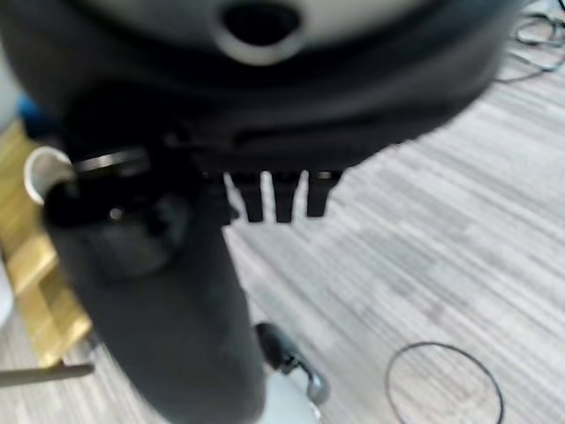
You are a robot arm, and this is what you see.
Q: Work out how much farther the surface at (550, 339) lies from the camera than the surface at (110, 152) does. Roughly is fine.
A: about 370 mm
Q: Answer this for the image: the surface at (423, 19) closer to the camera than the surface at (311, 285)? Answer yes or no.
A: yes
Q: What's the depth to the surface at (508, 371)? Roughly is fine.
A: about 438 mm
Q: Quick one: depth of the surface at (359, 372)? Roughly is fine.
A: about 501 mm
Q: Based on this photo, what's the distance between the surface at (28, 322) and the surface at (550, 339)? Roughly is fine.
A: about 1064 mm
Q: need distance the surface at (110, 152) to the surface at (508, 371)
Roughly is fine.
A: about 620 mm
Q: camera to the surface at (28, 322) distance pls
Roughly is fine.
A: about 622 mm
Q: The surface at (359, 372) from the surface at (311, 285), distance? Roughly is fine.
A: about 184 mm
